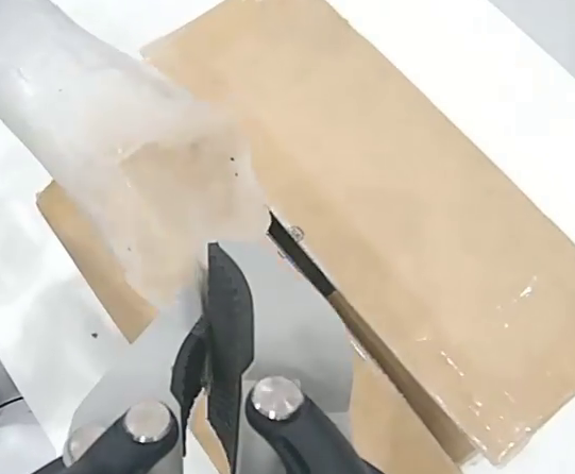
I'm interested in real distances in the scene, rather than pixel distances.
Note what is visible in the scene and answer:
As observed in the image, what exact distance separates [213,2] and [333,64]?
0.273 m

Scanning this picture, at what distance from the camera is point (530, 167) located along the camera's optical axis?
46.7 centimetres

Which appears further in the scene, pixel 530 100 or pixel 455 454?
pixel 530 100

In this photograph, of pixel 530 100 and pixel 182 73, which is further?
pixel 530 100

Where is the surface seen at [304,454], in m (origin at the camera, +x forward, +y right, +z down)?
(0.079, 0.002, 0.035)

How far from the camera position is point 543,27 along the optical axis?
3.637 ft

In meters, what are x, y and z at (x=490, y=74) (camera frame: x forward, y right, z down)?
(0.486, 0.180, -0.141)

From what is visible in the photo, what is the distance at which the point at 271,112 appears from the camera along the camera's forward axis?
1.037ft

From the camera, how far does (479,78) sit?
0.488 meters

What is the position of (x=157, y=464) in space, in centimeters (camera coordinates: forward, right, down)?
(7.8, -2.1, 3.7)

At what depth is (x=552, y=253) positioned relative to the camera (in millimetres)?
300

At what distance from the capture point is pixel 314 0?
1.130 feet

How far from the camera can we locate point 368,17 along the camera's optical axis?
513mm

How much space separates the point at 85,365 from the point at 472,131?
1.419 ft

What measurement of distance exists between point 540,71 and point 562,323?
282mm

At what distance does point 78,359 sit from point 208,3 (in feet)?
1.301

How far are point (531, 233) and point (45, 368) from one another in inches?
17.99

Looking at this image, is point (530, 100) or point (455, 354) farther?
point (530, 100)

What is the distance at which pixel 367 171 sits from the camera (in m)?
0.310

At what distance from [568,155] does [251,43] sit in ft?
0.986

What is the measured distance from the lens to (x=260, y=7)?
33.9 cm
